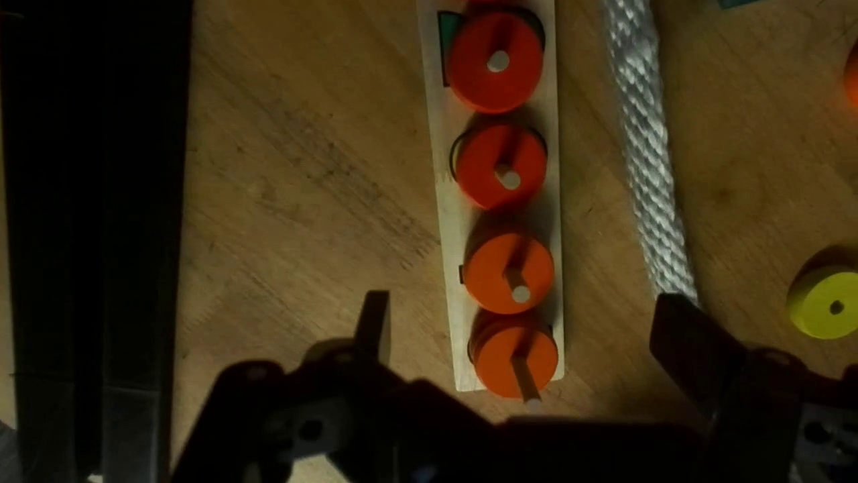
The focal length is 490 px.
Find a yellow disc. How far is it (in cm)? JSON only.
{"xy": [823, 292], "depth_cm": 23.3}
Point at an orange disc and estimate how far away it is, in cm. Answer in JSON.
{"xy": [496, 51], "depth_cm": 18.1}
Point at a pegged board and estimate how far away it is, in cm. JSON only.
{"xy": [451, 116], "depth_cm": 19.9}
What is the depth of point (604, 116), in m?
0.214
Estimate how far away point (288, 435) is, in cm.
11.0
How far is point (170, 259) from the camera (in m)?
0.218
